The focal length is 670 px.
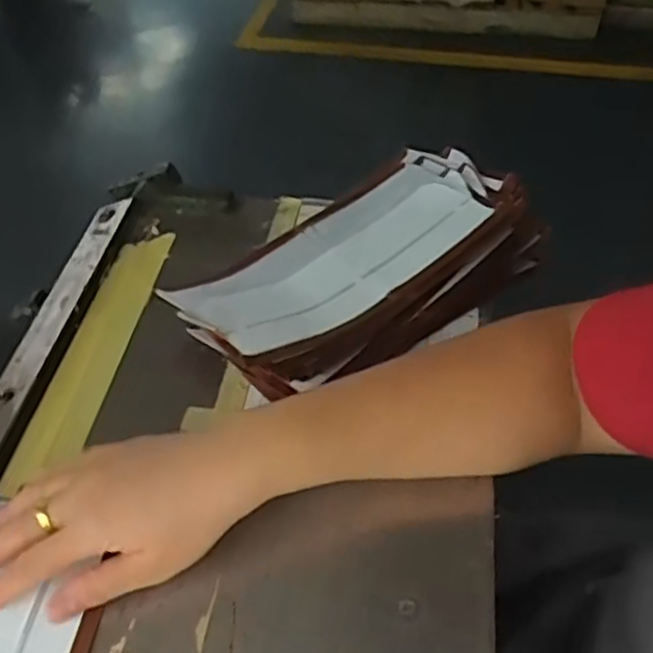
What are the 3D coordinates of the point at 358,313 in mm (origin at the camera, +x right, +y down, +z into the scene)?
(20, -8, 425)

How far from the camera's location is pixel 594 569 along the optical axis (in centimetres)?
48.5

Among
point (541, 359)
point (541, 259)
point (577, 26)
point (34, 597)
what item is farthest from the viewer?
point (577, 26)

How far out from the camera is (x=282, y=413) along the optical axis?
0.334 m

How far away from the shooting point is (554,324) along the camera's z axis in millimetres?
372

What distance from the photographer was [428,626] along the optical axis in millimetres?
327

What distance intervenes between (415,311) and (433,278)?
25mm

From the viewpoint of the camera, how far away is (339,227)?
0.487 meters

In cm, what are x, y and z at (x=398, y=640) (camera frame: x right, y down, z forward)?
(3.6, 15.5, 32.4)

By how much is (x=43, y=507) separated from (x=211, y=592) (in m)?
0.095

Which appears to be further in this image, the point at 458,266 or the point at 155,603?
the point at 458,266

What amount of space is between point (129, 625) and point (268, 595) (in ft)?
0.230

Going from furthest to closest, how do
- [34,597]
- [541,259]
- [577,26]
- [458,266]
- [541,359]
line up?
1. [577,26]
2. [541,259]
3. [458,266]
4. [541,359]
5. [34,597]

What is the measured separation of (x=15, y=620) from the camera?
32.2 cm

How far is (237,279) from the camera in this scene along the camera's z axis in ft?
1.504

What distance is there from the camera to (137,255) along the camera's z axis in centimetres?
51.6

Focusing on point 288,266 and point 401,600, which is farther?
point 288,266

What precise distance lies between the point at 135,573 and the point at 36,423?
0.564ft

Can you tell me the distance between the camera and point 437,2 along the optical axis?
2.284 meters

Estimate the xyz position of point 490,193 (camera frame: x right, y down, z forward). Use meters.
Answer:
(0.118, -0.095, 0.488)

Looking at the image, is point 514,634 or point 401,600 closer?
point 401,600

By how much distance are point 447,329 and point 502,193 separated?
104 millimetres

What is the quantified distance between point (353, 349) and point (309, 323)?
0.032 metres
